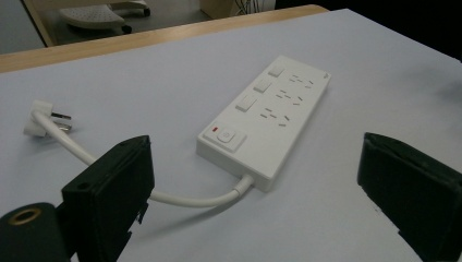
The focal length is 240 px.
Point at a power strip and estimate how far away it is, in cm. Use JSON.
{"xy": [245, 141], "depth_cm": 23.9}
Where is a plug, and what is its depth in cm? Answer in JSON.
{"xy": [34, 130], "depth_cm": 22.5}
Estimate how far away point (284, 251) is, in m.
0.194
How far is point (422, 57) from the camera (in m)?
0.461
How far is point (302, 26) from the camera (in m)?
0.507
